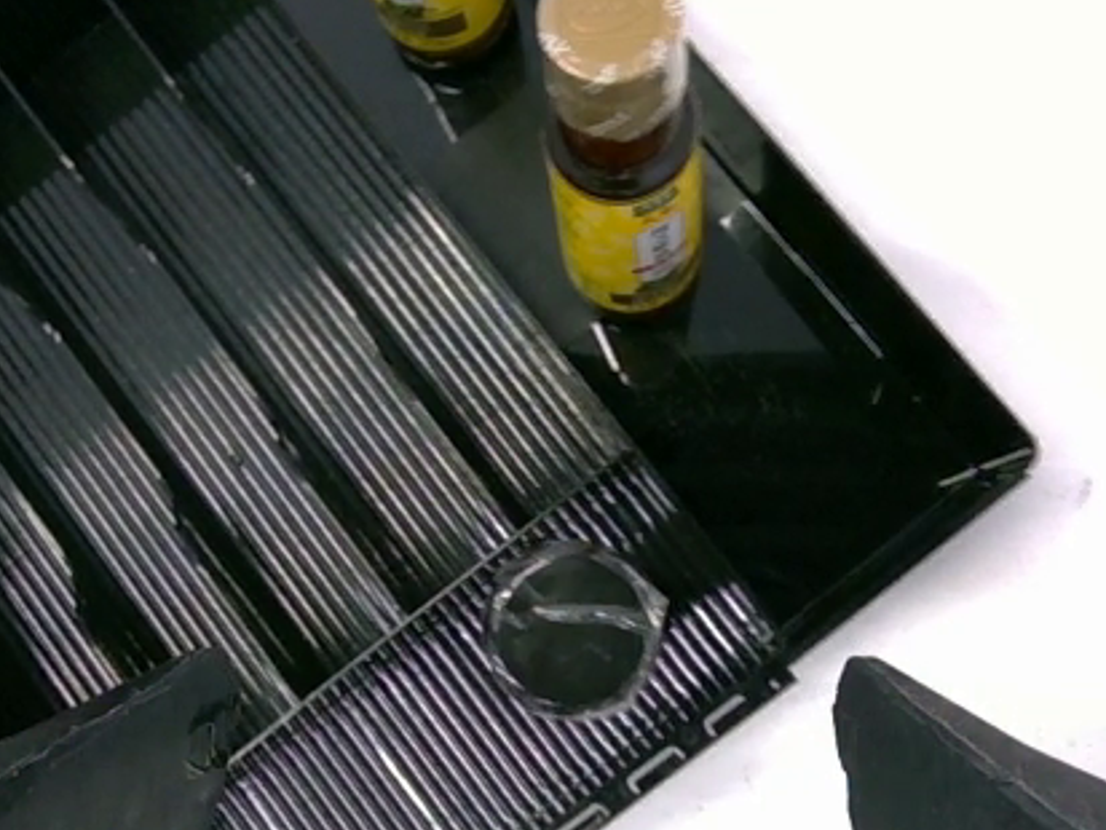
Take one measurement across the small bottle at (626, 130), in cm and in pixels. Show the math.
Physical size: about 3.5 cm
Edge pixels: (546, 136), (698, 126)
Apparent size = sqrt((698 - 546)^2 + (136 - 126)^2) = 152 px
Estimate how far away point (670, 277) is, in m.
0.313
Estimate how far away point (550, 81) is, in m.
0.213
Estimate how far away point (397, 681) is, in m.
0.347
